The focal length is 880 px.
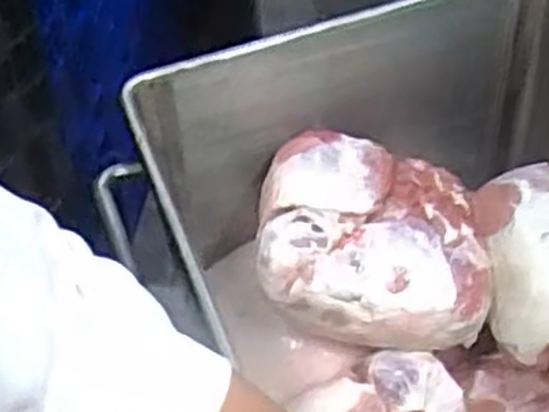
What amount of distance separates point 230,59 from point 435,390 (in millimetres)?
493

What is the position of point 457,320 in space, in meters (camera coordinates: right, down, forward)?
(0.228, 0.143, 1.074)

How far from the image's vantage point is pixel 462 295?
1.063m

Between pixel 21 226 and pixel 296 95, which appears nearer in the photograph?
pixel 21 226

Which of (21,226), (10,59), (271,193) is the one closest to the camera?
(21,226)

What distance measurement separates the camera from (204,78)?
1140 millimetres

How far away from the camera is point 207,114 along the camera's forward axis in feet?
3.908

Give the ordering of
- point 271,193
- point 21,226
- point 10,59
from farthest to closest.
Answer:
point 271,193 → point 10,59 → point 21,226

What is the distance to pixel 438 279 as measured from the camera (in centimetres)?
107.2

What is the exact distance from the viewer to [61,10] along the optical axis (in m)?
1.363

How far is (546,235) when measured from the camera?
108.7cm

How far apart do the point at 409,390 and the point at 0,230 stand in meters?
0.894

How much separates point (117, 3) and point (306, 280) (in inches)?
25.15

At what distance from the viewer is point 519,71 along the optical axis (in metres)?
1.302

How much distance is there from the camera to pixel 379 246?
1079mm

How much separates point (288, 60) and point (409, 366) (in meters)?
0.423

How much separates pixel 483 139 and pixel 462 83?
111 millimetres

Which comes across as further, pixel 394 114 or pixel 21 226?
pixel 394 114

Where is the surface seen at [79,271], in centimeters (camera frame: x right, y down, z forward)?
(-6.4, 2.2, 29.8)

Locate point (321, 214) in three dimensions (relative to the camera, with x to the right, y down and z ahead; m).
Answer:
(0.059, 0.010, 1.100)

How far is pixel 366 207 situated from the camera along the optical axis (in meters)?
1.135

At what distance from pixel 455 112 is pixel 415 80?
0.098m

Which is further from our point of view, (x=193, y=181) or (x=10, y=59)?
(x=193, y=181)
